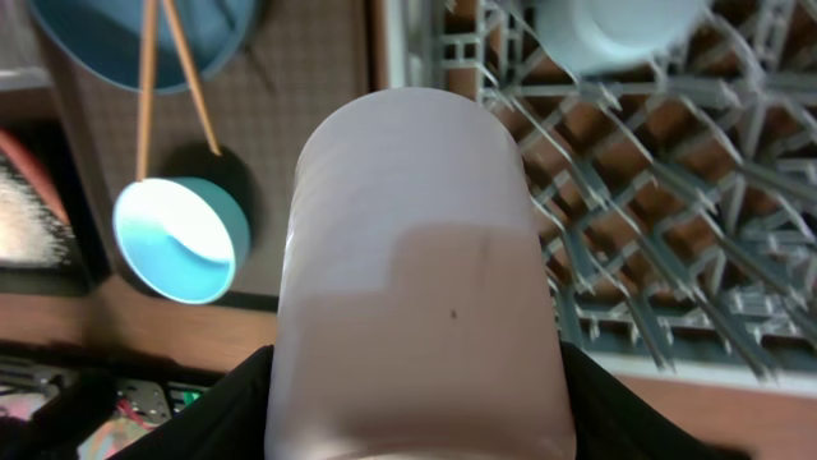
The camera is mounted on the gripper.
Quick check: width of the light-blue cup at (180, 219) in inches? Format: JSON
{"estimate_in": 4.8}
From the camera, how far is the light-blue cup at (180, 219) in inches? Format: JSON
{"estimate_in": 15.9}
